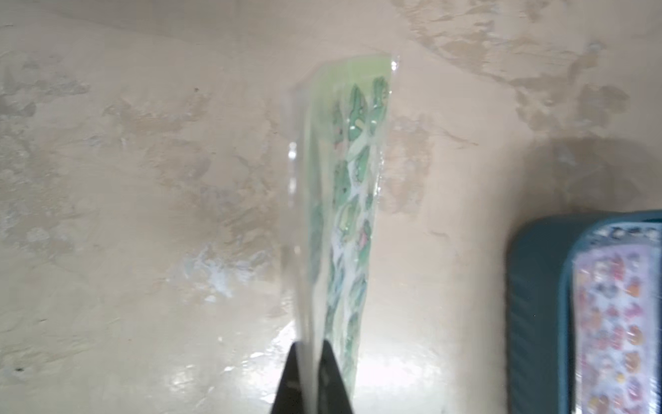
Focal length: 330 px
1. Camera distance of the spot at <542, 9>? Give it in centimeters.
About 29.6 centimeters
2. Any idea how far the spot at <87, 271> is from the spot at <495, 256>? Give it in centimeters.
About 32.9 centimeters
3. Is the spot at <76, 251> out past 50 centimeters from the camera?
No
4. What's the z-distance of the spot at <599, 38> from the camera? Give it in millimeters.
About 315 millimeters
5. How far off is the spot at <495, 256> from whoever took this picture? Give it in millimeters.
About 315 millimeters
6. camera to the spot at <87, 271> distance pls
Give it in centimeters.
About 23.4 centimeters
